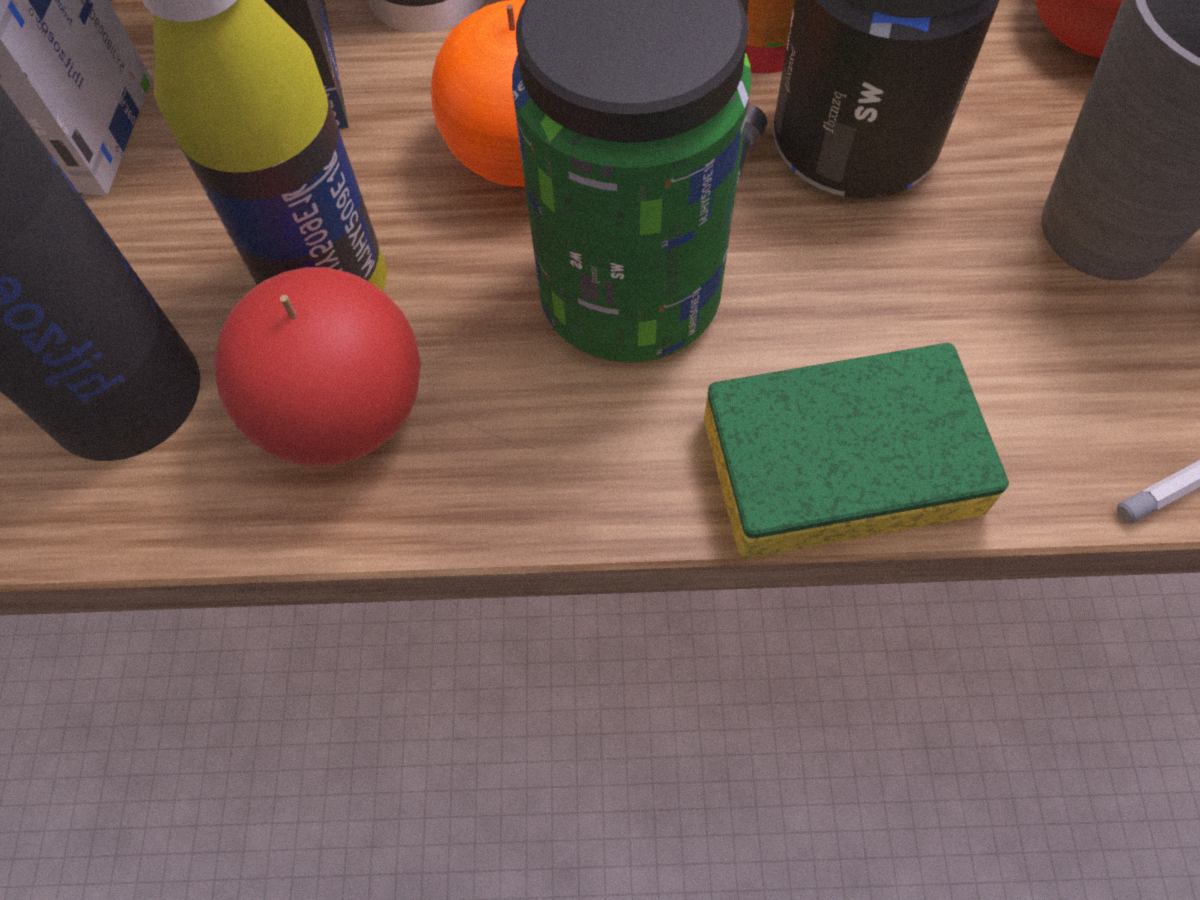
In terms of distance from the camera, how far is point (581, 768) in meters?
0.942

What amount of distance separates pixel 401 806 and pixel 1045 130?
2.527ft

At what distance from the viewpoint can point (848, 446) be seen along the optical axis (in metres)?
0.350

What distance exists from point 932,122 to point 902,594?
2.282 ft

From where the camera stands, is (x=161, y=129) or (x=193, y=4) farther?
(x=161, y=129)

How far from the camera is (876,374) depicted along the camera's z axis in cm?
36.3

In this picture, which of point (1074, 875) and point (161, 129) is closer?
point (161, 129)

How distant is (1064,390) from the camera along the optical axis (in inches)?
15.24

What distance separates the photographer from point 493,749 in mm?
952

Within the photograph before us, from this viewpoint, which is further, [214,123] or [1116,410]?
[1116,410]

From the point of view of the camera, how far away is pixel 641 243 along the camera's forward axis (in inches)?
12.81

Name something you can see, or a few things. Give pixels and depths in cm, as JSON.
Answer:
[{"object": "sponge", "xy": [851, 449], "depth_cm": 35.0}]

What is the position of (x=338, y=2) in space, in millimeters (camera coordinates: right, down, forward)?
(-126, -215, 491)

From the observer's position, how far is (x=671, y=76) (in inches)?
11.13

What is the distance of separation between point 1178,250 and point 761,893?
0.675m

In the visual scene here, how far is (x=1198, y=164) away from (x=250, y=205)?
31.5 cm

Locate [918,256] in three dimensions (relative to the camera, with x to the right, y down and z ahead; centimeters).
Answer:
(13.0, -7.9, 41.6)

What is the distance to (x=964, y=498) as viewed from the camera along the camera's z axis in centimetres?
34.3
